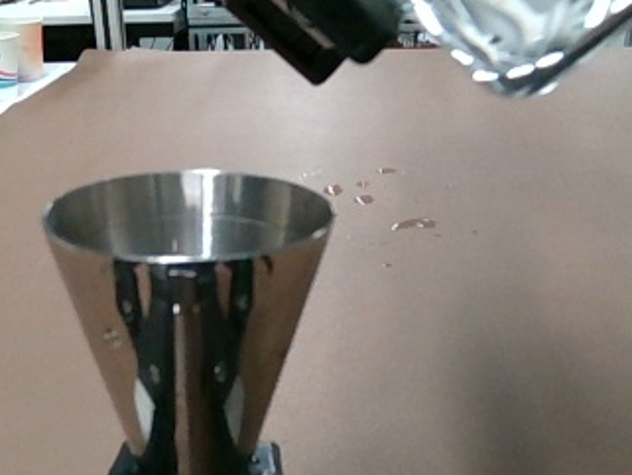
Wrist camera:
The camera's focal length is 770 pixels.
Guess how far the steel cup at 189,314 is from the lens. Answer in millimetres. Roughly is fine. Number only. 103
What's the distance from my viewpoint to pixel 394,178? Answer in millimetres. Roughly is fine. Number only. 672
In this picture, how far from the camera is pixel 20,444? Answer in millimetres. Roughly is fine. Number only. 340
